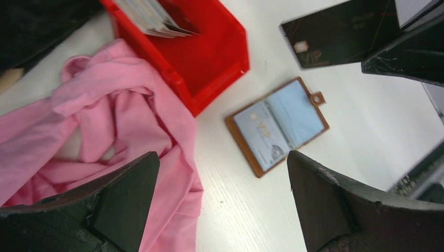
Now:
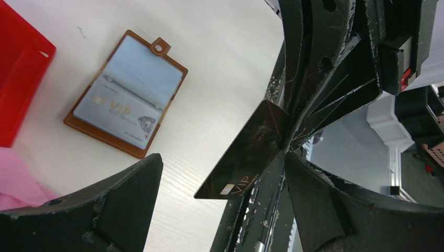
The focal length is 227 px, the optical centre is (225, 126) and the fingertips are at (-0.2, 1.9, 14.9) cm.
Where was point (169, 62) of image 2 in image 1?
[317, 113]
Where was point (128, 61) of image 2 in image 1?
[287, 99]
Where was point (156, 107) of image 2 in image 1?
[289, 144]
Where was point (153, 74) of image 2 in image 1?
[301, 117]
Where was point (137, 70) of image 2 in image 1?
[290, 108]
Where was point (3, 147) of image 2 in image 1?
[192, 114]
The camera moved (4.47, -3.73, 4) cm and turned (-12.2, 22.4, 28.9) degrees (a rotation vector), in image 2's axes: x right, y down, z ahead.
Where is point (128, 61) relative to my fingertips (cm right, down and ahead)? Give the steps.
In image 1: (287, 99)
Lens distortion: small
With the camera's turn undone = (287, 99) rotated by (12.2, -22.4, -28.9) degrees = (167, 45)
Shift in x = 167 - 128 = 39 px
Pixels from centre = 167 - 225 = -58 px
Depth = (focal length * move right - pixels from centre * move ahead) / shift = (227 * 4.47 - (-58) * 4) / 39 = (1014.69 - (-232)) / 39 = 1246.69 / 39 = 32.0 cm
Right of the camera = (x - centre x) * depth / focal length = (128 - 225) * 32.0 / 227 = -13.7 cm
Down from the camera = (y - centre y) * depth / focal length = (61 - 126) * 32.0 / 227 = -9.2 cm
Offset = (right, down, depth) - fingertips = (-13.7, -9.2, 32.0) - (-0.2, 1.9, 14.9) = (-13.5, -11.1, 17.1) cm
If I closed now, would that point be between the fingertips? no
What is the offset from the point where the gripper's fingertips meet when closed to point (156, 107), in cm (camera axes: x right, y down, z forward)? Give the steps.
In image 1: (289, 144)
Lens distortion: small
With the camera's turn undone = (289, 144) rotated by (12.2, -22.4, -28.9) degrees = (191, 86)
Shift in x = 191 - 156 = 35 px
Pixels from centre = 191 - 225 = -34 px
Depth = (focal length * move right - pixels from centre * move ahead) / shift = (227 * 4.47 - (-34) * 4) / 35 = (1014.69 - (-136)) / 35 = 1150.69 / 35 = 32.9 cm
Right of the camera = (x - centre x) * depth / focal length = (156 - 225) * 32.9 / 227 = -10.0 cm
Down from the camera = (y - centre y) * depth / focal length = (107 - 126) * 32.9 / 227 = -2.8 cm
Offset = (right, down, depth) - fingertips = (-10.0, -2.8, 32.9) - (-0.2, 1.9, 14.9) = (-9.8, -4.7, 18.0) cm
If I closed now, would that point be between the fingertips? no
